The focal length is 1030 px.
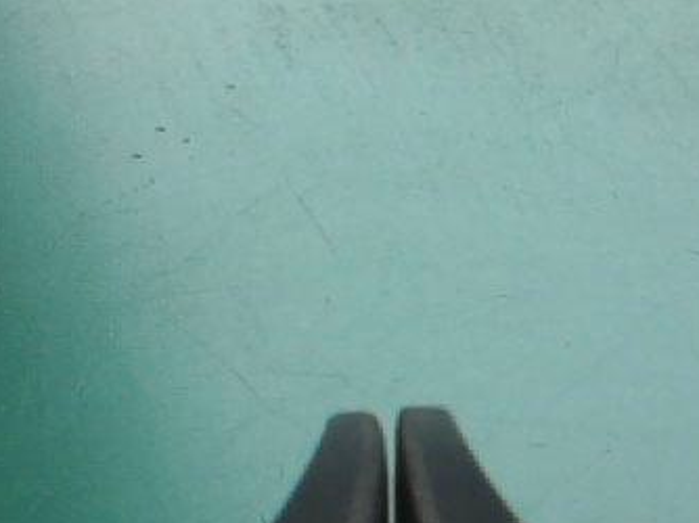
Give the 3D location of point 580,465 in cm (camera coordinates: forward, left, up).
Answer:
(26.8, -6.0, -5.3)

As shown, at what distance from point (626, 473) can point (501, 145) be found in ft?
0.378

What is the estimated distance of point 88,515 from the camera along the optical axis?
0.864 feet

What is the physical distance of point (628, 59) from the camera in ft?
1.162

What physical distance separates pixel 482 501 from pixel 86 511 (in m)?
0.191

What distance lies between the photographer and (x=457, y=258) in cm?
30.6

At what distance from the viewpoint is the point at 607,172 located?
1.064 ft

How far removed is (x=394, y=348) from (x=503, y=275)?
0.041 m

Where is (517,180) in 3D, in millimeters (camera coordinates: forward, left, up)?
(323, -53, 25)

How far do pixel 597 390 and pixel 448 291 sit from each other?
0.050 metres

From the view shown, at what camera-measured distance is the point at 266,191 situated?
0.324 m

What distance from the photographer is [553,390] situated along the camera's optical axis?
11.03 inches

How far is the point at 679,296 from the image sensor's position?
0.298 m

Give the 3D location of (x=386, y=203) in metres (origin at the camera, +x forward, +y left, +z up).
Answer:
(0.319, -0.011, 0.018)

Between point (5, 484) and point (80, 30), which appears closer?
point (5, 484)

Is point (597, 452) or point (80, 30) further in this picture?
point (80, 30)

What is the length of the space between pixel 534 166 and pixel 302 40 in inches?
3.81

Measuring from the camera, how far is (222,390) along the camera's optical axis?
0.283 m

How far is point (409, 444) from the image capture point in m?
0.105

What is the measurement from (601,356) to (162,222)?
0.136m
